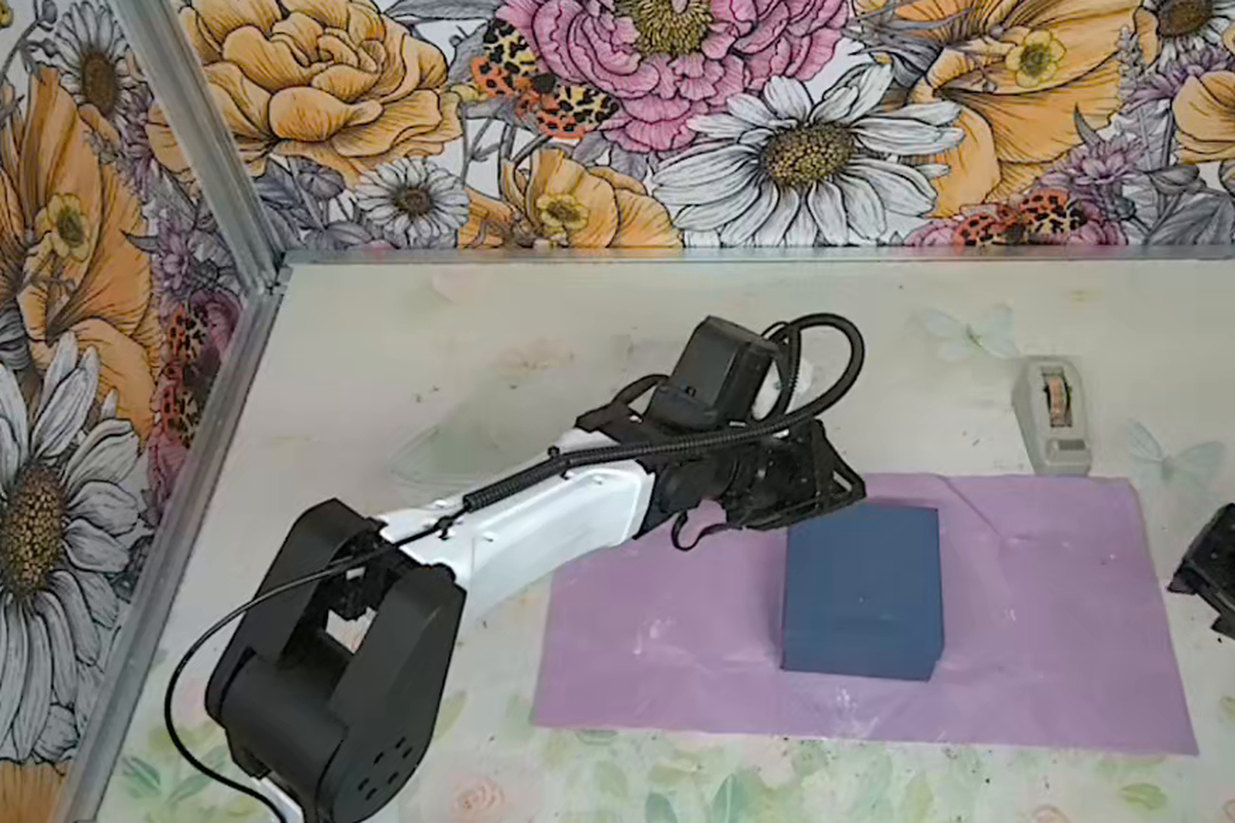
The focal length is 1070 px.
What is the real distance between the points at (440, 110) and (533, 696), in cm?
61.1
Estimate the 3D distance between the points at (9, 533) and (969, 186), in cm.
97.0
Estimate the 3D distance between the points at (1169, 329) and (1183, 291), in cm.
6.5
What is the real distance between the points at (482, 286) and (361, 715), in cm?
79.2
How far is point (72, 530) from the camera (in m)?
0.922
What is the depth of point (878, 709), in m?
0.901
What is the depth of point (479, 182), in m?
1.213
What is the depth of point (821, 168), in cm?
120.2
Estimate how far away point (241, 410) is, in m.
1.110
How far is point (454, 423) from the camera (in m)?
1.083
